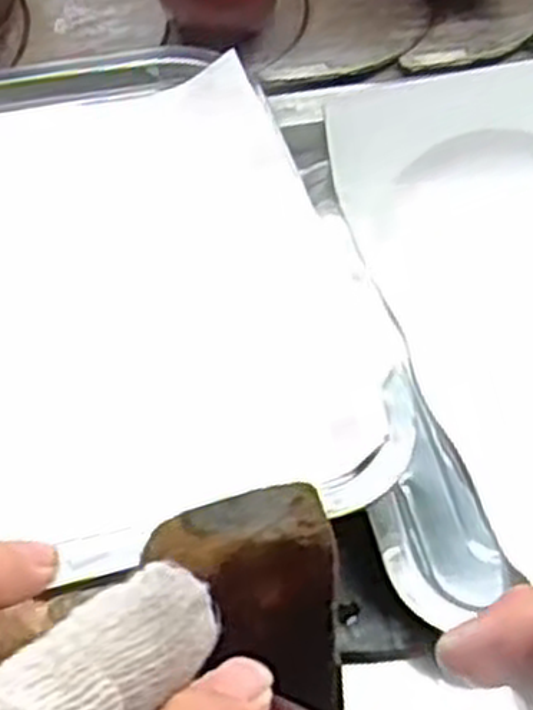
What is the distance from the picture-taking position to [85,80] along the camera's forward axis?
0.489 m

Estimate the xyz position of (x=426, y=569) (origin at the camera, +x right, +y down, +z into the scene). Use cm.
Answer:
(5.9, 7.9, 39.4)

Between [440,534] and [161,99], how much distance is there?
228 millimetres

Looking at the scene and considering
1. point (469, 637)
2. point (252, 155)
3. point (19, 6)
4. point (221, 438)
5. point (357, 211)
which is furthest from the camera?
point (19, 6)

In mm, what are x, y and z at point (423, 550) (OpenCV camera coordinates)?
(59, 73, 399)

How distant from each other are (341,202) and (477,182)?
0.230ft

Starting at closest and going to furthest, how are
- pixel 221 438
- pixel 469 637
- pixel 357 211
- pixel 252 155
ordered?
1. pixel 469 637
2. pixel 221 438
3. pixel 252 155
4. pixel 357 211

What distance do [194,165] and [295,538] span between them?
9.45 inches

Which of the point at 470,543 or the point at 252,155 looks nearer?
the point at 470,543

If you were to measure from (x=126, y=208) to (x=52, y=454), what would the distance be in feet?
0.398

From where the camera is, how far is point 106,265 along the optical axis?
0.432m

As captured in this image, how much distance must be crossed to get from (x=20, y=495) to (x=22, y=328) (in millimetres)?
75

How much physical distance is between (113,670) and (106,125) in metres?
0.318

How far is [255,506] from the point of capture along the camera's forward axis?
0.844 ft

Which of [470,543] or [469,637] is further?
[470,543]

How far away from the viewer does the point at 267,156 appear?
1.475 ft

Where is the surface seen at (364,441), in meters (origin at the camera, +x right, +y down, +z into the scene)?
(0.033, 0.029, 0.360)

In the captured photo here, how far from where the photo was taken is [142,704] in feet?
0.682

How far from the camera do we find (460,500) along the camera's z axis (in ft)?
1.372

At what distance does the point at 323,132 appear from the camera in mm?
510

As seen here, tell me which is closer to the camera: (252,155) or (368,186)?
(252,155)

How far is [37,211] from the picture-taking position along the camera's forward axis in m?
0.450

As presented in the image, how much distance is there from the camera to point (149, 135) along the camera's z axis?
0.468m
